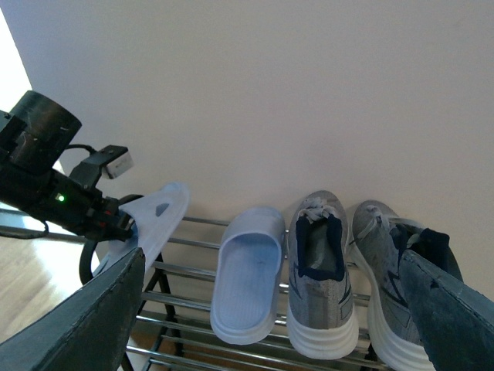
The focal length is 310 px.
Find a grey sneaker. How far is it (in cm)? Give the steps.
Location: (321, 321)
Endpoints: (289, 275), (347, 275)
Size in the image = 347 - 289 = 58 px
Real size ≈ 6.5 cm
Distance from the camera = focal length · real size / size in the image = 310 · 6.5 / 58 = 34.7 cm
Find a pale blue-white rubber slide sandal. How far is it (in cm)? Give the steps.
Location: (251, 256)
Endpoints: (217, 270), (278, 279)
Size in the image = √((278 - 217)² + (279 - 270)²) = 62 px
Real size ≈ 8.9 cm
Distance from the camera = focal length · real size / size in the image = 310 · 8.9 / 62 = 44.5 cm
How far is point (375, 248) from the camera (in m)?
0.399
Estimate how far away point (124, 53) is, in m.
0.469
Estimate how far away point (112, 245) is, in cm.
42.9
